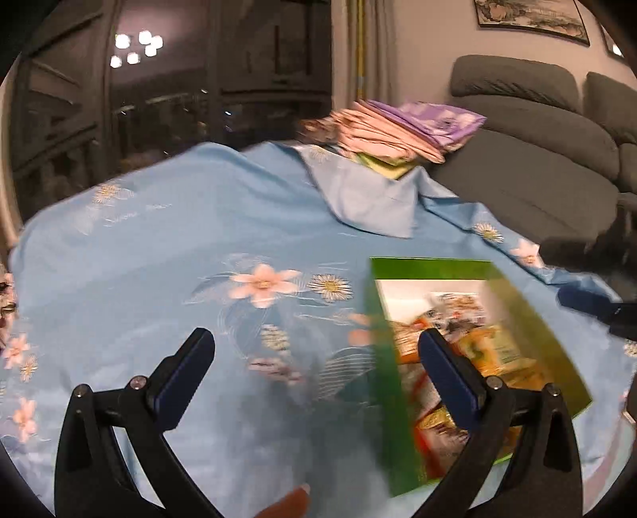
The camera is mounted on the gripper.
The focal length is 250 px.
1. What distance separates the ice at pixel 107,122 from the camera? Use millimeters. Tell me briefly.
I can't spot any ice.
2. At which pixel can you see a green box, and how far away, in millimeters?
388,379, 182mm
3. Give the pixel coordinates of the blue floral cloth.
179,247
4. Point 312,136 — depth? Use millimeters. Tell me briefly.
Along the camera's viewing axis, point 312,136 is 567mm out.
